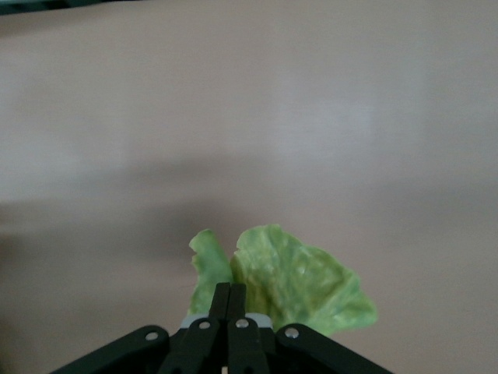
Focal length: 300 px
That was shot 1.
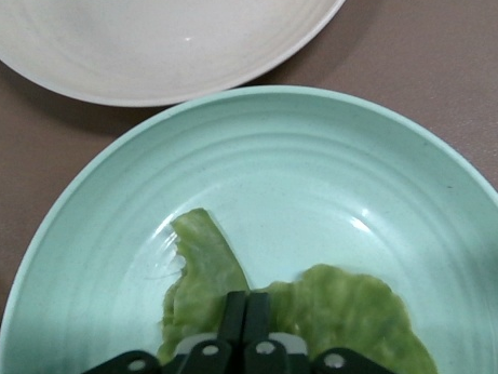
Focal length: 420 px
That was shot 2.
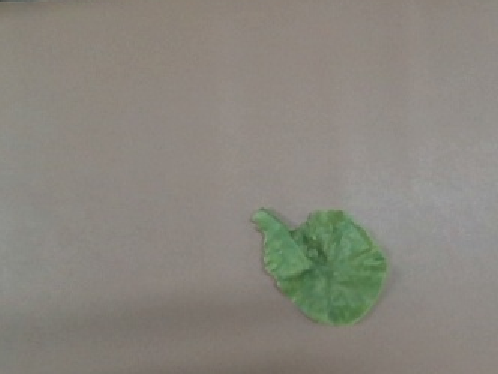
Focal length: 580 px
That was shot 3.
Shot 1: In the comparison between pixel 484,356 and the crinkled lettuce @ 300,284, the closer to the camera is the crinkled lettuce @ 300,284.
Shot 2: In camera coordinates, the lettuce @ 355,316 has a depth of 6.1in.
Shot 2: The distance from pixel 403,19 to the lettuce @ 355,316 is 5.3in.
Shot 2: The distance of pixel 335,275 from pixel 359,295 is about 0.4in.
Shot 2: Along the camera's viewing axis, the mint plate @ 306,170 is 6.7in out.
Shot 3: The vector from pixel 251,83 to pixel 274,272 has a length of 7.5in.
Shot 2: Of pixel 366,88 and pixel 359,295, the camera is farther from pixel 366,88.
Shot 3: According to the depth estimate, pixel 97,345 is 23.7in from the camera.
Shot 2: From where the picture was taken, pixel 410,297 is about 6.3in away.
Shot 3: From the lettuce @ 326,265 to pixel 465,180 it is 6.4in.
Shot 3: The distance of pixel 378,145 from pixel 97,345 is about 13.8in.
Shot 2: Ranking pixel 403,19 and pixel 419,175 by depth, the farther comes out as pixel 403,19.
